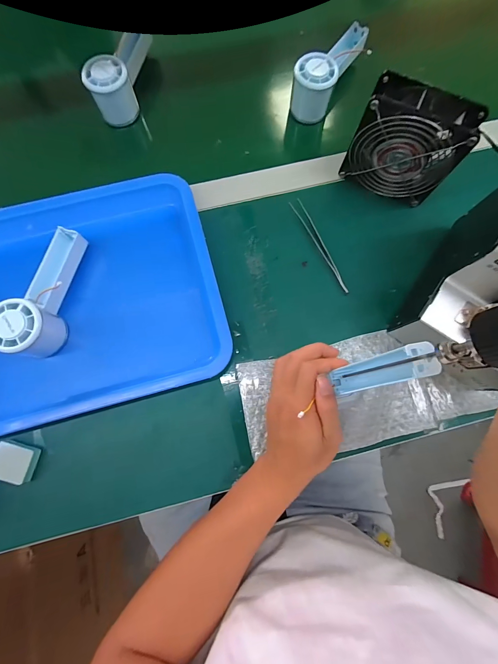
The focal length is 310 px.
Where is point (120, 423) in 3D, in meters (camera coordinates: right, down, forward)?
(-0.159, 0.113, 0.379)

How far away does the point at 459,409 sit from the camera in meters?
0.366

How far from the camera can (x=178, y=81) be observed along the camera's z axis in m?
1.372

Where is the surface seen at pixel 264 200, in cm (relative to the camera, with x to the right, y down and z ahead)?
(2.1, -17.7, 41.2)

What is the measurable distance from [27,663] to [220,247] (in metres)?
0.877

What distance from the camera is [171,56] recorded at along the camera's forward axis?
1.340 metres

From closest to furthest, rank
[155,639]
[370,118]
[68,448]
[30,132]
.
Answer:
[155,639] → [370,118] → [68,448] → [30,132]

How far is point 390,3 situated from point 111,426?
176.9 cm

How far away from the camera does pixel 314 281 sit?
392mm

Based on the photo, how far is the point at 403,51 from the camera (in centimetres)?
126.6

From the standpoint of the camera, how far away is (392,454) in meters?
1.063

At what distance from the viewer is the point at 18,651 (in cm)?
58.2

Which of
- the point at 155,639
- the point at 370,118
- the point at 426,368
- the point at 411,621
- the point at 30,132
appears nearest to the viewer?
the point at 426,368

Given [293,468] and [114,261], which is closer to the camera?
[293,468]

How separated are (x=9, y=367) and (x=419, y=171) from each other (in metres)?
0.565

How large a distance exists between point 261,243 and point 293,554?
37.2 cm

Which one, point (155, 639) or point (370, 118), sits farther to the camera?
point (370, 118)

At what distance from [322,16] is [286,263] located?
148.4 centimetres

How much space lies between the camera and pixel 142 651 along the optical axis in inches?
10.89

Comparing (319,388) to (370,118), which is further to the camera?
(370,118)

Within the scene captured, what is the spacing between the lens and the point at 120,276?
41.1cm

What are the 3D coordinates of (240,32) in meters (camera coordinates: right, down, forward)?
(-0.036, -1.248, 1.278)

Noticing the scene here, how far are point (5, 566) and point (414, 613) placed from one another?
702 millimetres
